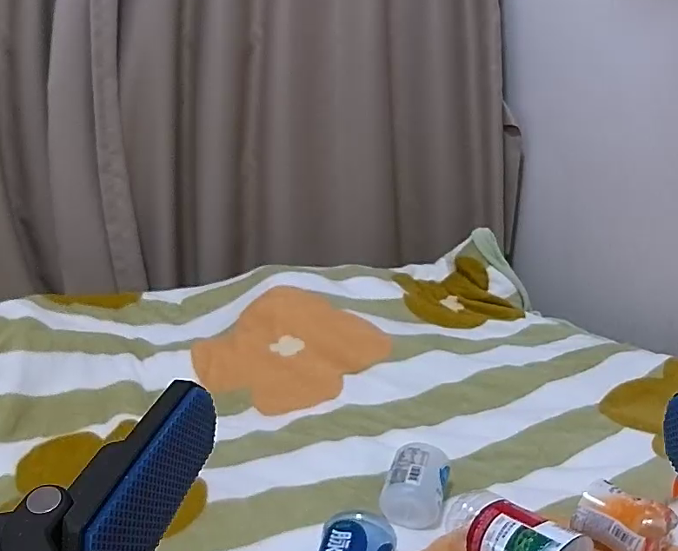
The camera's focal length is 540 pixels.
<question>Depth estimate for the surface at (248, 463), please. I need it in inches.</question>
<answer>24.5 inches</answer>
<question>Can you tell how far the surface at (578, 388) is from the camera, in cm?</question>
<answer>69.0 centimetres</answer>
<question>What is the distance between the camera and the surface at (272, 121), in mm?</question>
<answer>1109 millimetres</answer>
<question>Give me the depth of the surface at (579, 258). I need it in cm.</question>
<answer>110.1 centimetres</answer>
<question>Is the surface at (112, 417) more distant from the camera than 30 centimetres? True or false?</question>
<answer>true</answer>
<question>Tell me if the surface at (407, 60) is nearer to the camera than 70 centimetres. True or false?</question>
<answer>false</answer>
